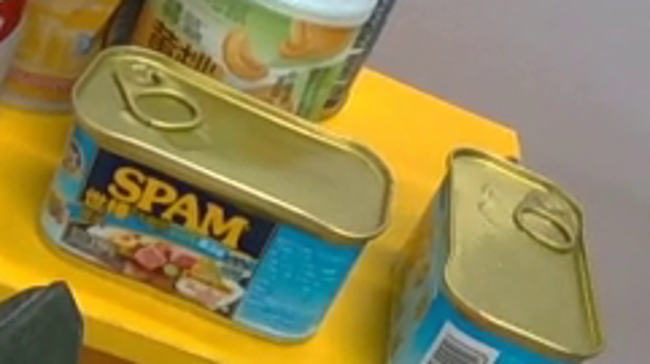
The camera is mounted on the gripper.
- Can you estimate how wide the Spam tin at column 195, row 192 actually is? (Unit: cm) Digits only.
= 9.0
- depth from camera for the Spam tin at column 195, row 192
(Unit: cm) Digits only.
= 30.4
